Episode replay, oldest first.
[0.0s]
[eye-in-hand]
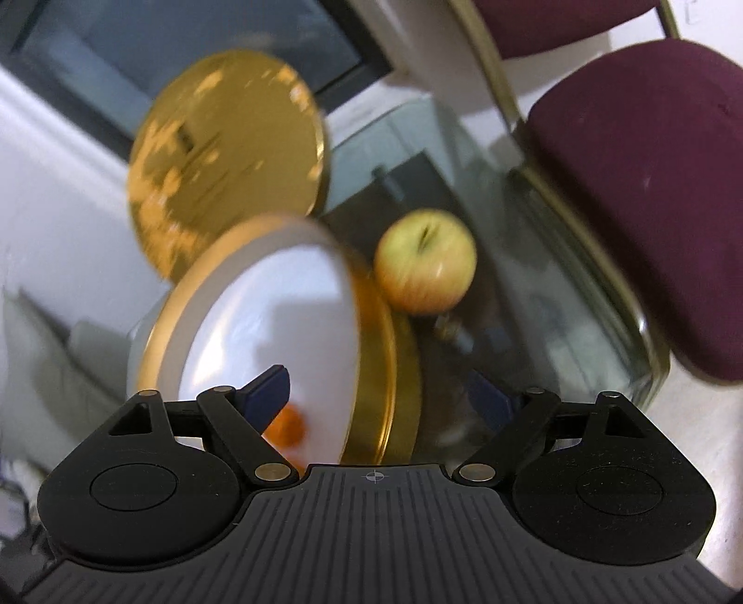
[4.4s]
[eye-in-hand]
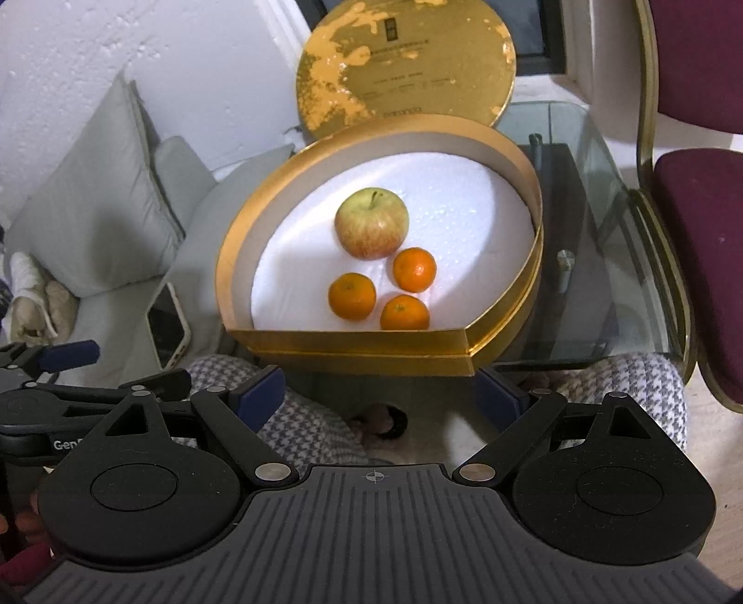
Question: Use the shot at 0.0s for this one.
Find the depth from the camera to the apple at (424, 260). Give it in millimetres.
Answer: 248 mm

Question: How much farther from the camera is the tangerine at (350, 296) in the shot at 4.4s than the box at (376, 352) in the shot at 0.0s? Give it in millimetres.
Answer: 97 mm

